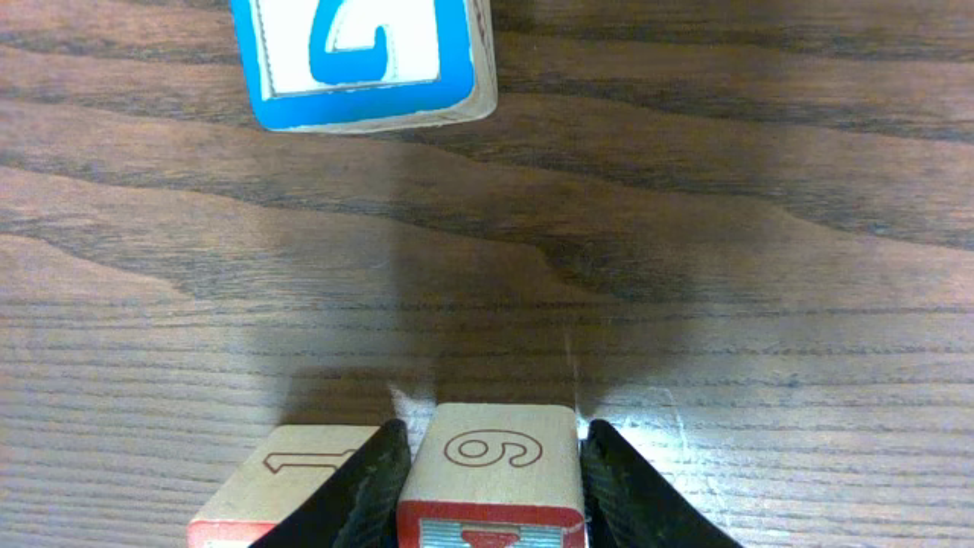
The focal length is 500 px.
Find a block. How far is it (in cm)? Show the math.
Position in the image: (492, 492)
Endpoints: (410, 475), (579, 475)
Span in the image = 579 - 410 = 169 px
Physical span ≈ 2.8 cm
Depth = focal length * physical span / span in the image = 500 * 2.8 / 169 = 8.3 cm
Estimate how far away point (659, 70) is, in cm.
8.5
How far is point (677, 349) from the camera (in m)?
0.097
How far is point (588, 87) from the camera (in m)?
0.087
